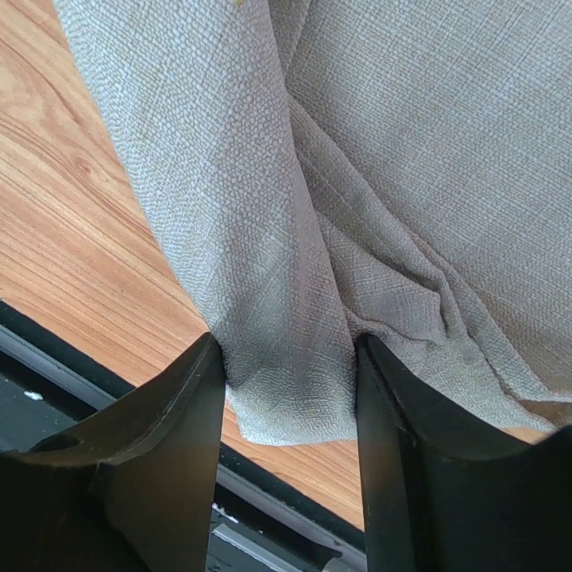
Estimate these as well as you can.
Relative to the gripper, the fabric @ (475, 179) is on the right.
The distance between the lens and the fabric is 13.0 cm.
